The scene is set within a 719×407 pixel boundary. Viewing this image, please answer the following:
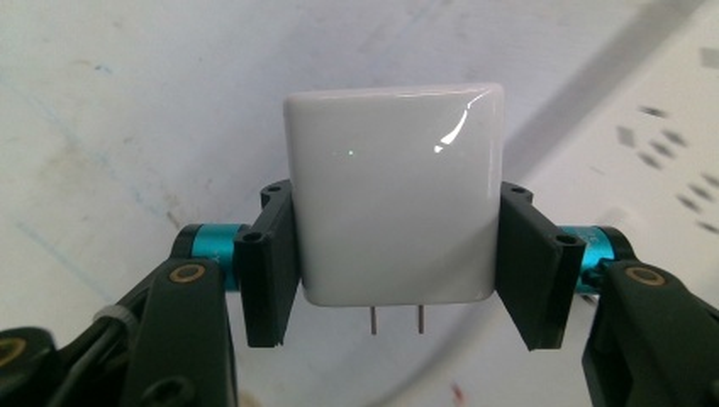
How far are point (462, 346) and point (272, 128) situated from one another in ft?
0.482

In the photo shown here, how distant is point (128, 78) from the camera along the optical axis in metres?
0.175

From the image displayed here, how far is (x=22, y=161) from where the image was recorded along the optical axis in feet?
0.593

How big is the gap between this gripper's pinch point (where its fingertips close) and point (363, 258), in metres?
0.022

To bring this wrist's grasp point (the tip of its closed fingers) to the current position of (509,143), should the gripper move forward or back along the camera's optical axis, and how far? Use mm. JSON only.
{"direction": "forward", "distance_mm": 63}

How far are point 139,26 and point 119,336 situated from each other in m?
0.164

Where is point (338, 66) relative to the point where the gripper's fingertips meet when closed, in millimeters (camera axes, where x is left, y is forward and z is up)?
(20, 60, 72)

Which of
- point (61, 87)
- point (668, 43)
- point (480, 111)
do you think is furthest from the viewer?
point (61, 87)

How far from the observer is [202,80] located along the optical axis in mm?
175

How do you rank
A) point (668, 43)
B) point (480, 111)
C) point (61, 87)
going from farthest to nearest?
point (61, 87) → point (668, 43) → point (480, 111)

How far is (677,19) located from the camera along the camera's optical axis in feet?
0.554

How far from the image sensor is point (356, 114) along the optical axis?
0.084m

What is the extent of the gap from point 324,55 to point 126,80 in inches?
3.78

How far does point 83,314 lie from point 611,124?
0.265 meters

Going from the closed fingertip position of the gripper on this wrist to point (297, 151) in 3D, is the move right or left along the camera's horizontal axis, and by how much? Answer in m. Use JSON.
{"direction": "left", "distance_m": 0.024}

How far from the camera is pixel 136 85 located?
175 mm

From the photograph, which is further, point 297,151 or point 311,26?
point 311,26

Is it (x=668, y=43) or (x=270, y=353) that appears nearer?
(x=668, y=43)

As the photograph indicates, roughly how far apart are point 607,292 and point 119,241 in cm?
20.5

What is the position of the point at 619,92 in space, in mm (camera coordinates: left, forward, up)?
(-105, 148, 45)

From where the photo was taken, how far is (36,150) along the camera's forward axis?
7.08 inches

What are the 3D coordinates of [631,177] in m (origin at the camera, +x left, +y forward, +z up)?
(-0.111, 0.149, 0.011)

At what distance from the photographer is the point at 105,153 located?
180 millimetres

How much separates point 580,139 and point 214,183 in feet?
0.542

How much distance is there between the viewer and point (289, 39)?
6.79 inches

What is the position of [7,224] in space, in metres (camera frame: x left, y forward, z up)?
(0.178, 0.185, -0.011)
